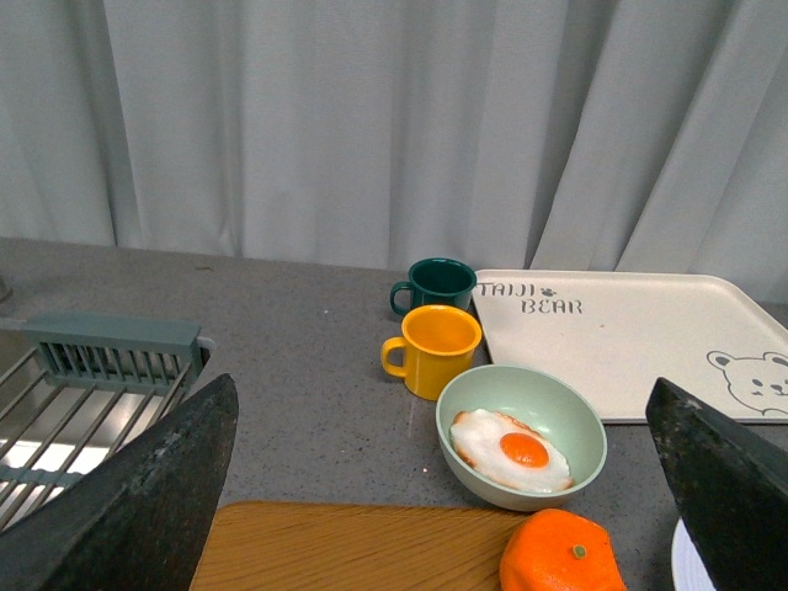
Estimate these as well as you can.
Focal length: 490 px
1. How much further along its pointing direction must the tool tip go to reach the level of the pale green bowl @ (539, 400)?
~25.7 cm
2. left shift needed to align gripper with the pale green bowl @ (539, 400)? Write 1 for yes and 0 for no.
0
3. Which direction, up or down in its own view, must the hand go to point right at the pale green bowl @ (539, 400)?
down
